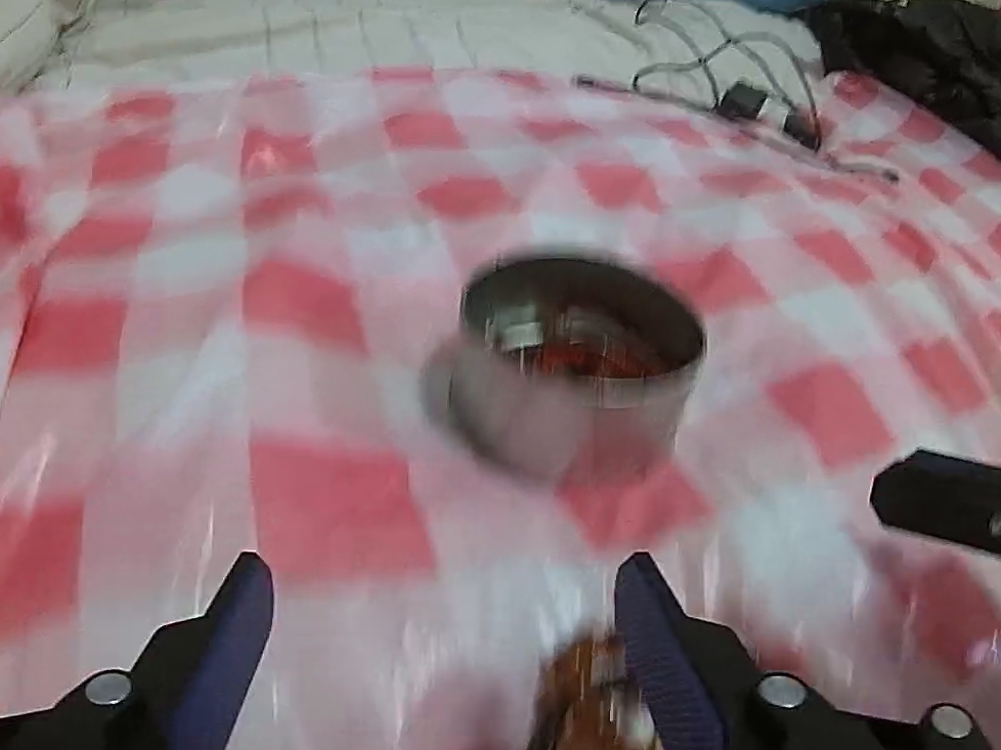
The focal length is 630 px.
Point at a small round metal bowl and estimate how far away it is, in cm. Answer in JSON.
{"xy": [577, 362], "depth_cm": 27.9}
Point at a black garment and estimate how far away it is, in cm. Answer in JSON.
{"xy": [902, 44], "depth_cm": 56.9}
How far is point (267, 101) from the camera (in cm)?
44.8
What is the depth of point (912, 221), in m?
0.404
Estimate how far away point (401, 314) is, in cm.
29.1
